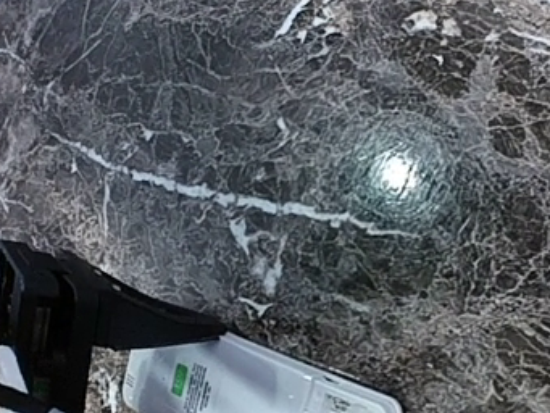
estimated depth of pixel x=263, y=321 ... 24.7 cm.
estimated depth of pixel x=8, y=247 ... 19.8 cm.
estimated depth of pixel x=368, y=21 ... 25.2 cm.
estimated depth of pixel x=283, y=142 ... 26.3 cm.
